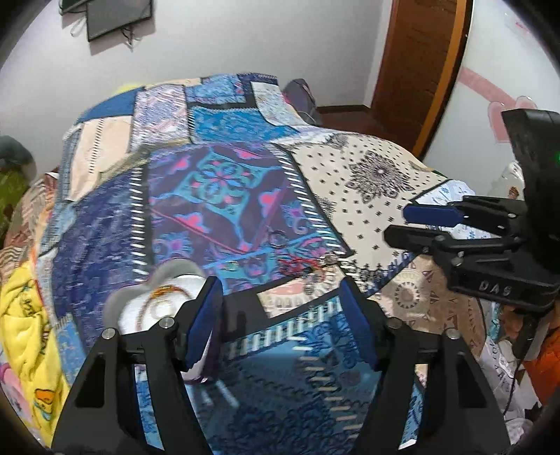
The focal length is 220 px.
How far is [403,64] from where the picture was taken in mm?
1243

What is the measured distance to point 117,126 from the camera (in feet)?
1.380

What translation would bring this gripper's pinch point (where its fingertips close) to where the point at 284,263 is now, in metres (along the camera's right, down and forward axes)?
(0.003, 0.003, 0.079)

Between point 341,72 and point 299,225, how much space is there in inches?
75.26

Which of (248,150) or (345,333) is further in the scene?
(248,150)

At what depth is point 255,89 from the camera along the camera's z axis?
619mm

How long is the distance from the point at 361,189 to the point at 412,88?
181.4cm

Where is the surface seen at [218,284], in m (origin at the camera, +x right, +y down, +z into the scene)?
(-0.035, 0.033, 0.116)

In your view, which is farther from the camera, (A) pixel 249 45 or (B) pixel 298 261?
(A) pixel 249 45

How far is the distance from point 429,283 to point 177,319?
0.227 meters

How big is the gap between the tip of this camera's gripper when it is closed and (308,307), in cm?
6.6

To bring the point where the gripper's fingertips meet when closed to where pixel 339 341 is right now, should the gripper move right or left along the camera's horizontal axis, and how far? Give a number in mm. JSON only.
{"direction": "right", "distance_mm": 49}

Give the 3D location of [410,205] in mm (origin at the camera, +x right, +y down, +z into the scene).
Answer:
(118, -18, 172)

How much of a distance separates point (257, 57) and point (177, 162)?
137.6cm

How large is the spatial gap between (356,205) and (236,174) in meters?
0.158

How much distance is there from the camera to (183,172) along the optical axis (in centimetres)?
24.6

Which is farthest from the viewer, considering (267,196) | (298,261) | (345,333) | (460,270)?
(267,196)

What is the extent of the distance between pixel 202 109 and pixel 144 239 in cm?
48.6

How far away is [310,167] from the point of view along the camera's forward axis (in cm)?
29.0

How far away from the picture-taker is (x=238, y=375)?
0.426 ft

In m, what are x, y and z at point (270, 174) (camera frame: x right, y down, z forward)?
(-0.013, -0.065, 0.267)

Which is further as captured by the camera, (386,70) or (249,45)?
(386,70)

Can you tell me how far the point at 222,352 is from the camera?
14.2 cm

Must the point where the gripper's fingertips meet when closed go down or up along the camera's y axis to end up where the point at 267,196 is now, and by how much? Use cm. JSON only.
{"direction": "up", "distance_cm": 6.9}

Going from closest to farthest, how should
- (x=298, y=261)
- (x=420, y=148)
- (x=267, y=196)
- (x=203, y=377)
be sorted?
(x=203, y=377) < (x=298, y=261) < (x=267, y=196) < (x=420, y=148)

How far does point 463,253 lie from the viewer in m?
0.090

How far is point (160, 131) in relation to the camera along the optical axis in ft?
1.480
